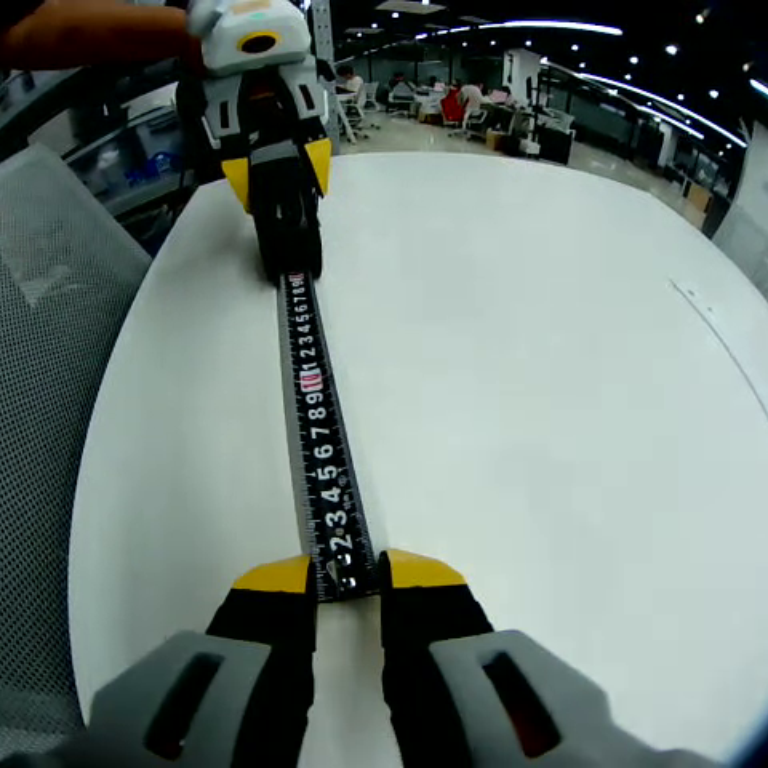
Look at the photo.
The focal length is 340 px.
Prompt: Do you know how wide the black tape measure is? (Unit: centimeters) Answer in a sentence.
Response: From the image, the width of the black tape measure is estimated at 2.5 cm.

Prompt: Estimate the distance from the camera to the black tape measure. (Unit: centimeters) Answer in a sentence.
Response: In this image, the depth of the black tape measure is roughly 11.1 cm.

